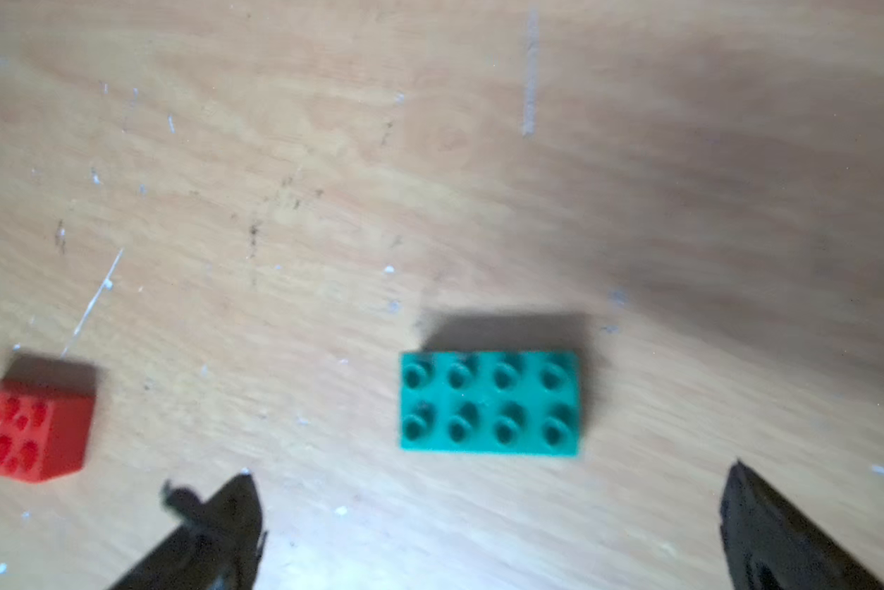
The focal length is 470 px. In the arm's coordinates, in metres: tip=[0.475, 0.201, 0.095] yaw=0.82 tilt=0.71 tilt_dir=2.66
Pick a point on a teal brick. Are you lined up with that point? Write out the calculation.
Teal brick: at (489, 402)
Going straight down, the gripper lands at: (526, 437)
Offset right in the image ≈ -0.012 m
Offset up in the image ≈ 0.009 m
Image right, in the arm's axes = (cos(yaw), sin(yaw)) = (cos(0.82), sin(0.82)) = (0.682, 0.731)
Image up, in the arm's axes = (-sin(yaw), cos(yaw)) = (-0.731, 0.682)
Move = offset right * image right + offset up * image up = -0.012 * (0.682, 0.731) + 0.009 * (-0.731, 0.682) = (-0.015, -0.003) m
New position = tip + move = (0.475, 0.201) + (-0.015, -0.003) = (0.460, 0.198) m
Distance to move = sqrt((-0.015)^2 + (-0.003)^2) = 0.015 m
Lined up (within 0.02 m)? 0.015 < 0.02, so yes
